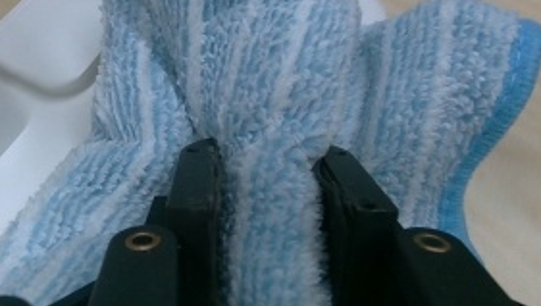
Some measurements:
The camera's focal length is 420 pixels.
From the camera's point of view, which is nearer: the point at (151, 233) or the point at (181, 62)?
point at (151, 233)
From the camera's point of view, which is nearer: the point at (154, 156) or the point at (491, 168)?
point at (154, 156)
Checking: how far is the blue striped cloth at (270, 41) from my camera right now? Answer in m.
0.096
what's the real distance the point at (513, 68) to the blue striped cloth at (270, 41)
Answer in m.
0.055
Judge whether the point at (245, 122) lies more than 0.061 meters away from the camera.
yes
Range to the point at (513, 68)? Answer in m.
0.100
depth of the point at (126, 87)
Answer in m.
0.102
